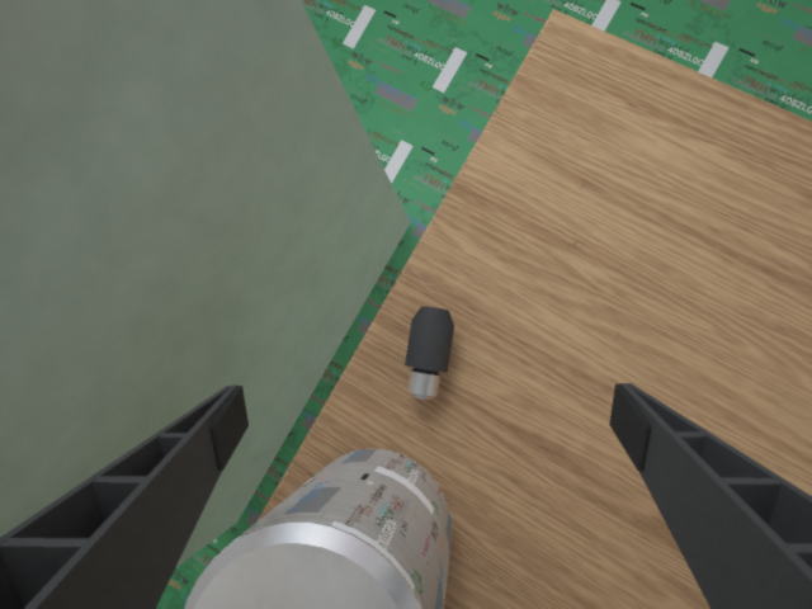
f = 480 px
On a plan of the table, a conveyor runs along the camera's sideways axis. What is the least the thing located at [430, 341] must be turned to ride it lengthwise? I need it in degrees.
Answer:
81°
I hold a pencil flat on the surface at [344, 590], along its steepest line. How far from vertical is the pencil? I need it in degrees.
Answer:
90°
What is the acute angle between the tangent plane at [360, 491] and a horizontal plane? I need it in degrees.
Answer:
90°
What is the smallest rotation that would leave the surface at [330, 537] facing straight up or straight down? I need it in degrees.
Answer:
45°
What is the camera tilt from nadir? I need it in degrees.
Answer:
9°
